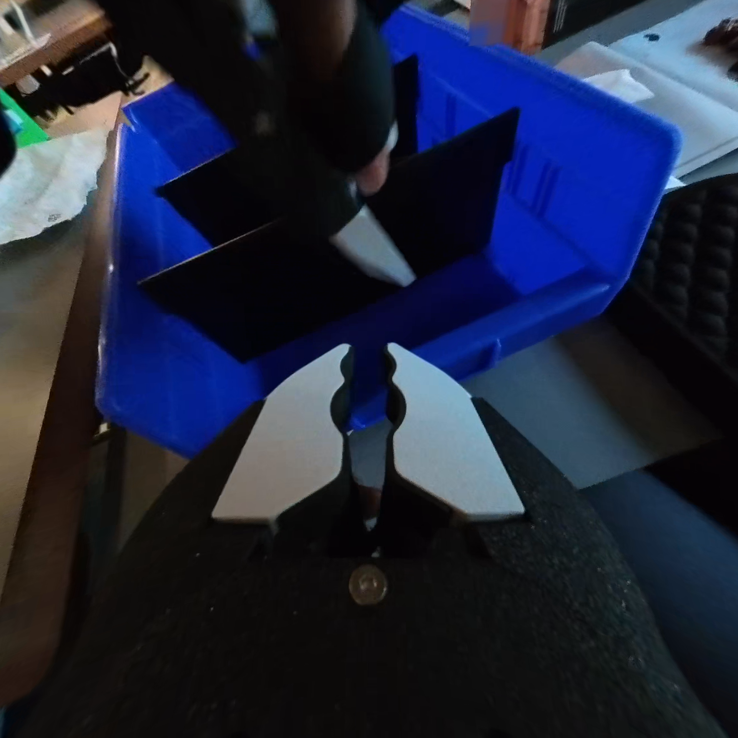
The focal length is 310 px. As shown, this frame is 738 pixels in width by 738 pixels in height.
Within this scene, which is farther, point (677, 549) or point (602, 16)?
point (602, 16)

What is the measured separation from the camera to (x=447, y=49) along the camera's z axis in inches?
6.93

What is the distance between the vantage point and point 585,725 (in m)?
0.037

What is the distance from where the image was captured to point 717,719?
170 millimetres

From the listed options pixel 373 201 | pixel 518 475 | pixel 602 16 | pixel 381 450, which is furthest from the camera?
pixel 602 16

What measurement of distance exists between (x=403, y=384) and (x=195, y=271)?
0.116m

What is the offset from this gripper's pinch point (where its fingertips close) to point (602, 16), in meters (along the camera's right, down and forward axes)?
(0.231, -0.341, 0.163)

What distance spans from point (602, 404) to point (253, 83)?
0.195 meters

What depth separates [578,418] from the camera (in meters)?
0.163

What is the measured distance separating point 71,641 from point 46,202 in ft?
1.297

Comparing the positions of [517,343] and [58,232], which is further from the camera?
[58,232]

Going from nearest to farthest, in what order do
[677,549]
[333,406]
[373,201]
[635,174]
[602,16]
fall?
[333,406] < [635,174] < [373,201] < [677,549] < [602,16]

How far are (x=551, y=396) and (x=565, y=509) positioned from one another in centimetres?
12.4

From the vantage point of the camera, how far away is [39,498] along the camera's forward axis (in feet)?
0.612

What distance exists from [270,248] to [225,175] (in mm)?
112

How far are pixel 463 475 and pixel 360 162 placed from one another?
0.101m

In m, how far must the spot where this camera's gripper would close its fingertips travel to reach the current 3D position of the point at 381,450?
0.069

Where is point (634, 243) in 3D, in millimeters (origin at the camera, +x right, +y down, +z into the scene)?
(106, -50, 123)

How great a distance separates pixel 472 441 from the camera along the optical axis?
0.263 ft

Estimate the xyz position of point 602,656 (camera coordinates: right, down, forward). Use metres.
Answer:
(0.032, 0.039, 0.042)

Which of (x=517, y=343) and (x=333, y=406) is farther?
(x=517, y=343)

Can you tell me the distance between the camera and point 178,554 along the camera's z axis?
5.8cm

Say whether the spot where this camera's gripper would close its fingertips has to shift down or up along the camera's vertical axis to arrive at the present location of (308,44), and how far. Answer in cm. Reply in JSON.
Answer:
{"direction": "up", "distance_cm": 7.3}

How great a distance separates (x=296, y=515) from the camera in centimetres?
6.5

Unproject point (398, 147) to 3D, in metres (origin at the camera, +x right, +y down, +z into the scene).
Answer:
(0.024, -0.180, 0.251)

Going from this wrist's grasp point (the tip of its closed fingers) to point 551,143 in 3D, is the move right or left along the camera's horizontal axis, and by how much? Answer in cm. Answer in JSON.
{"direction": "right", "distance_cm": 8.2}

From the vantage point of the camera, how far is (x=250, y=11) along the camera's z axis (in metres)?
0.071
